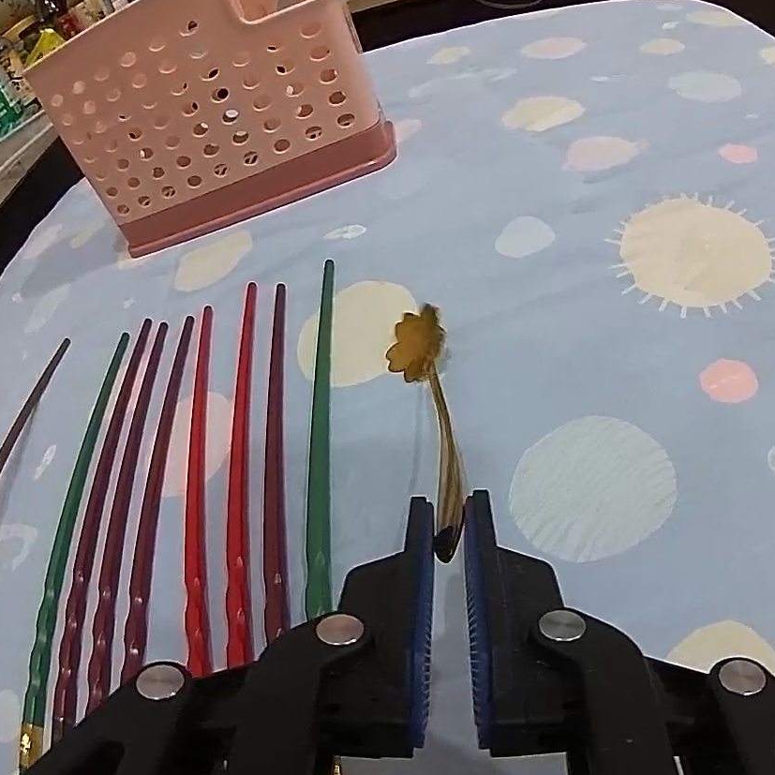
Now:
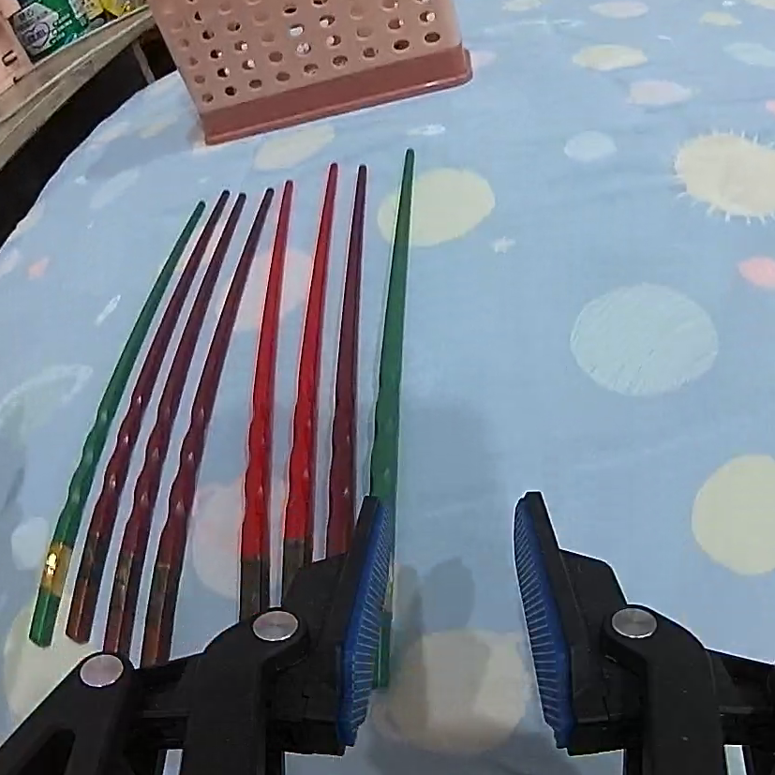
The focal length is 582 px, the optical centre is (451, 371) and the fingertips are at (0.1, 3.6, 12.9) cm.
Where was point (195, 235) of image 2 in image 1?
[120, 375]
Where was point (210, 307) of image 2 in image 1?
[138, 465]
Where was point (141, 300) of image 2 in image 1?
[75, 451]
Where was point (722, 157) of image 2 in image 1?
[674, 231]
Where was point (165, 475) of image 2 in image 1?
[113, 666]
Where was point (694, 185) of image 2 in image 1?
[644, 273]
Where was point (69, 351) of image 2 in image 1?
[14, 507]
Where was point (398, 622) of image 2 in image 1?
out of view
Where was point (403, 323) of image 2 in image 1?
[329, 486]
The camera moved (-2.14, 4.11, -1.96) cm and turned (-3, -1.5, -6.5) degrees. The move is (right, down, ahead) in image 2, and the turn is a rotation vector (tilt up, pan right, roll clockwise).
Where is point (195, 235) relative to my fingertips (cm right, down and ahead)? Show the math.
Match in image 1: (120, 375)
Lens distortion: too large to triangulate
Depth by eye ≈ 28.1 cm
Right of the camera ≈ -13.6 cm
Down from the camera ≈ -7.2 cm
From the fingertips = (right, down, depth) - fingertips = (-13.6, -7.2, 28.1) - (0.1, 3.6, 12.9) = (-13.7, -10.8, 15.2) cm
Would closing now pinch that exact spot? no
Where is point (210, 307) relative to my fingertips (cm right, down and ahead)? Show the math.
Match in image 1: (138, 465)
Lens distortion: too large to triangulate
Depth by eye ≈ 23.9 cm
Right of the camera ≈ -10.6 cm
Down from the camera ≈ -2.8 cm
From the fingertips = (right, down, depth) - fingertips = (-10.6, -2.8, 23.9) - (0.1, 3.6, 12.9) = (-10.7, -6.4, 11.0) cm
Would closing now pinch that exact spot? no
